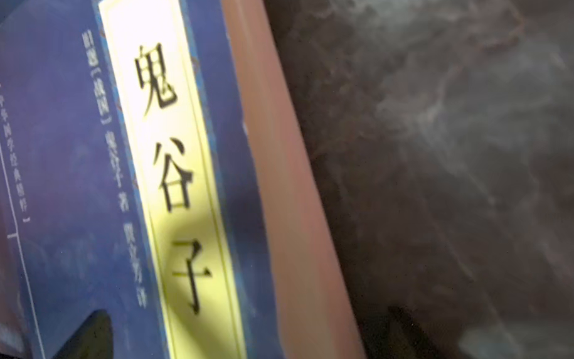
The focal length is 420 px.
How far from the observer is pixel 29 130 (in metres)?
0.136

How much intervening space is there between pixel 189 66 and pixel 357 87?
38 mm

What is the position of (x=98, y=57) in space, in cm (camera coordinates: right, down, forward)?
(-5.0, -3.0, 10.5)

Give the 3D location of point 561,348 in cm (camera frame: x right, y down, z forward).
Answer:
(4.8, 2.7, 8.9)

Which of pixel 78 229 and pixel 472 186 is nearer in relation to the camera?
pixel 472 186

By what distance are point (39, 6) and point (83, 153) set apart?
49 mm

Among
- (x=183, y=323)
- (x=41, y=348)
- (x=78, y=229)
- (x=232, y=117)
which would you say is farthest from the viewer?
(x=41, y=348)

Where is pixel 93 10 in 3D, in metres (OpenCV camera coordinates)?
(-0.052, -0.042, 0.103)

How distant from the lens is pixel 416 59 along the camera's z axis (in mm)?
87

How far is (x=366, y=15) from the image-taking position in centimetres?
9.0

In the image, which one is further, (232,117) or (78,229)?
(78,229)

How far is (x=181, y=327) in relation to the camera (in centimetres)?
10.3

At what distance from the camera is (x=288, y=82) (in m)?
0.103

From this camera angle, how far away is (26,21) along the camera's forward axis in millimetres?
127

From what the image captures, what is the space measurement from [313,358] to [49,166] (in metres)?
0.100

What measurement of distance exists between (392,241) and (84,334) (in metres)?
0.066

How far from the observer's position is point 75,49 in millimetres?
110

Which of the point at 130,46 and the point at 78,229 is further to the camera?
the point at 78,229

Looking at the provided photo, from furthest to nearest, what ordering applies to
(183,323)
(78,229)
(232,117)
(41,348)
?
(41,348), (78,229), (183,323), (232,117)

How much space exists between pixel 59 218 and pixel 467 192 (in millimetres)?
117

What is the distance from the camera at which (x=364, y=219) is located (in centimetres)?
10.2

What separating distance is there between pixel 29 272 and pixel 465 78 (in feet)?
0.513

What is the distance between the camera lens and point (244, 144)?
81 millimetres
